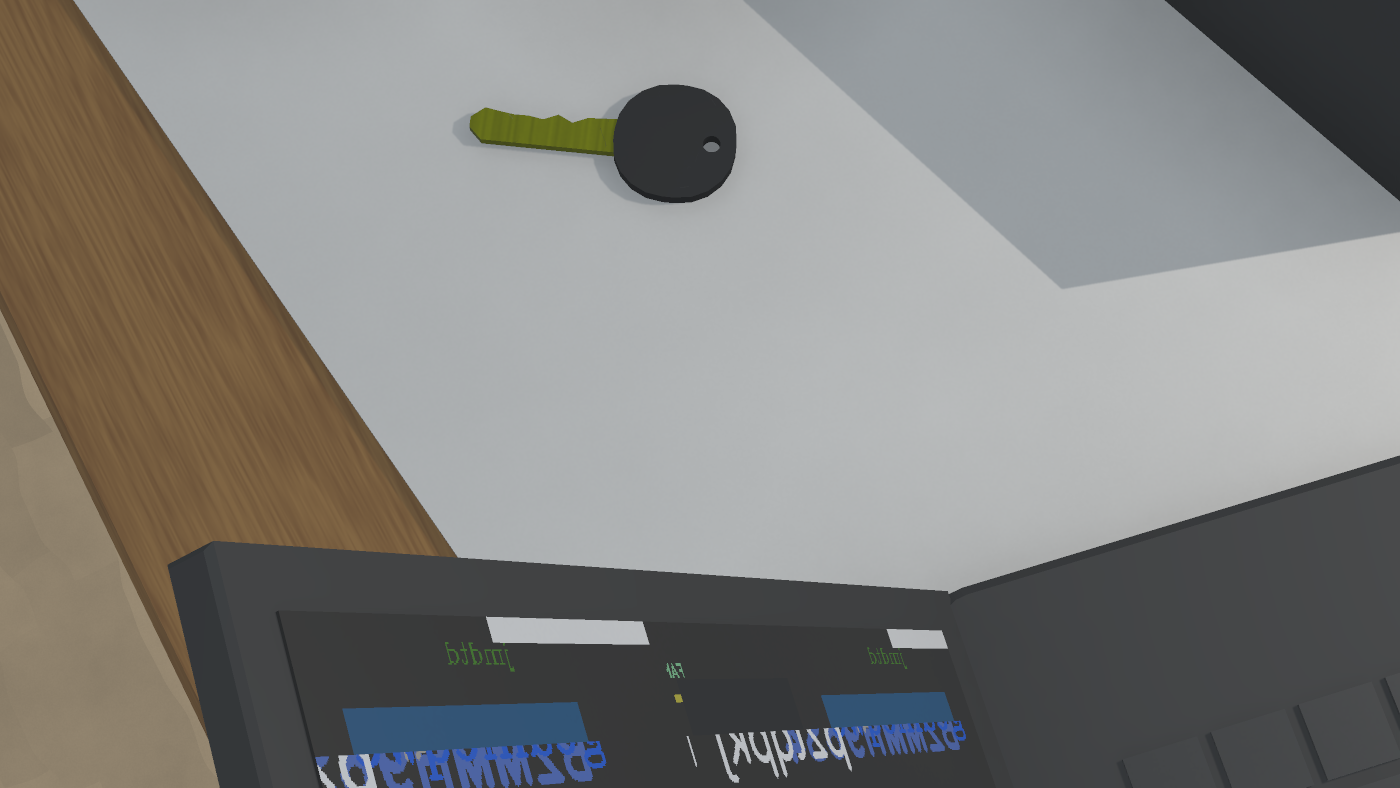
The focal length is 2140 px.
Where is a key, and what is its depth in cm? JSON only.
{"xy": [637, 140], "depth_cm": 48.1}
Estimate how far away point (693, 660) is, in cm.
34.3
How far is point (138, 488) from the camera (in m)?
0.462
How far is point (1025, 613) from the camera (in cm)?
44.0
